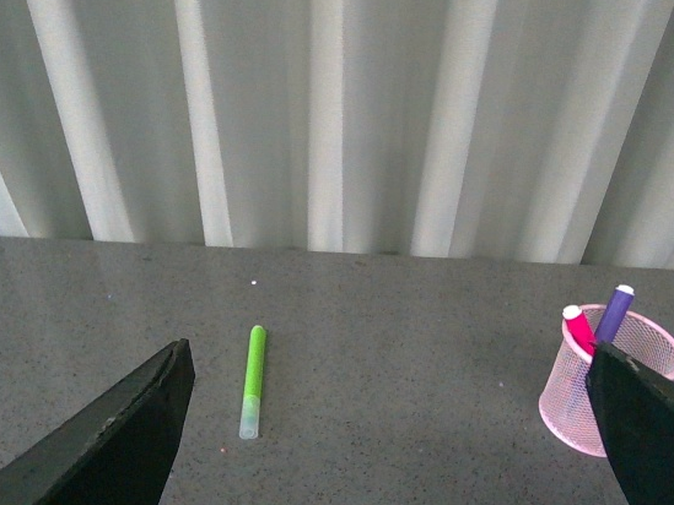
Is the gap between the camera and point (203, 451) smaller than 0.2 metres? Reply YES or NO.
NO

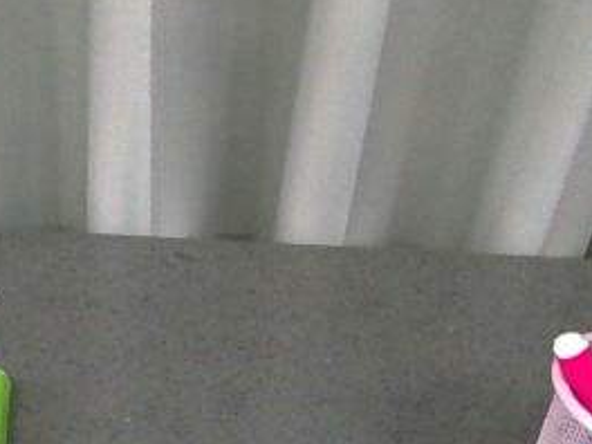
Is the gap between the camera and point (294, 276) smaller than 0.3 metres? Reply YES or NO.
NO

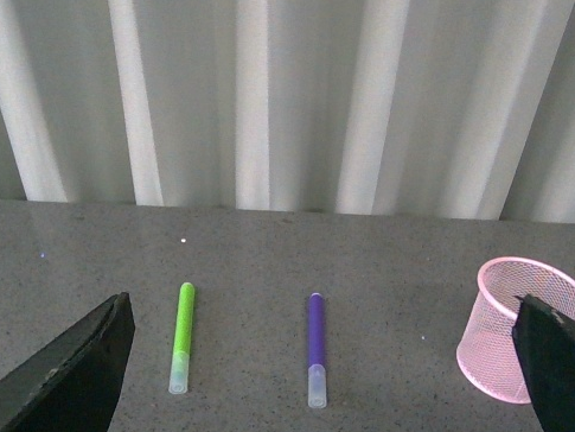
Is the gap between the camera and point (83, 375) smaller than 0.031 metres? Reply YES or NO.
NO

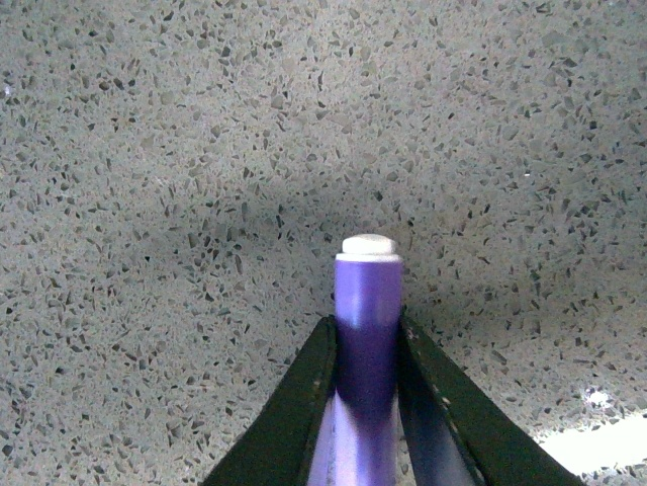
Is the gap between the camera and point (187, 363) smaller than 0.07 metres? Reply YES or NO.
NO

